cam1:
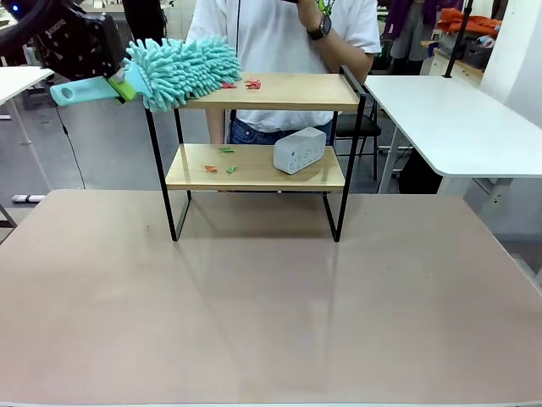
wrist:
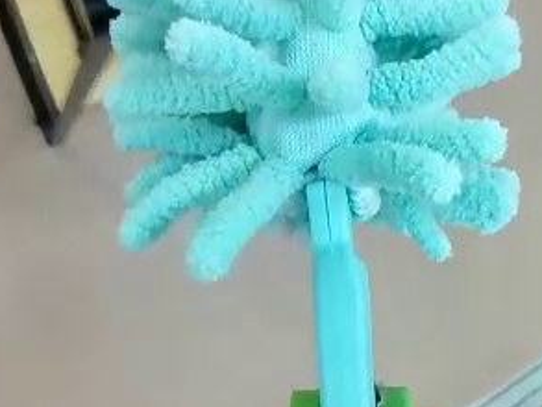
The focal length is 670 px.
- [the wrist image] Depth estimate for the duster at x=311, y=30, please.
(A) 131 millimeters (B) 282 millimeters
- A
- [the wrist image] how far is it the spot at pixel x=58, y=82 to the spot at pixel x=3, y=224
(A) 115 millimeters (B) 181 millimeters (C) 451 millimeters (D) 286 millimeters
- B
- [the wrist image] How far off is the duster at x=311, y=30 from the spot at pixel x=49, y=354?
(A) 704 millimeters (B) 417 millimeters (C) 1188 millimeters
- B
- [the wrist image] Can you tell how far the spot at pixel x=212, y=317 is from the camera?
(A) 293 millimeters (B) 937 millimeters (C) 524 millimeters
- C
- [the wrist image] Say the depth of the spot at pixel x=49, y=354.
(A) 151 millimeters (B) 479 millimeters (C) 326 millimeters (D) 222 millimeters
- B
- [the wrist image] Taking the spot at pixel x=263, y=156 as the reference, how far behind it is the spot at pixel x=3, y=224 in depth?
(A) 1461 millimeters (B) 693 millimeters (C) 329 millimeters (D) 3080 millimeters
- C
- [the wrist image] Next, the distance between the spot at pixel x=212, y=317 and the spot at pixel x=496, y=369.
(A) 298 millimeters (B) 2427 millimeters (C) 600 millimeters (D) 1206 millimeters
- A
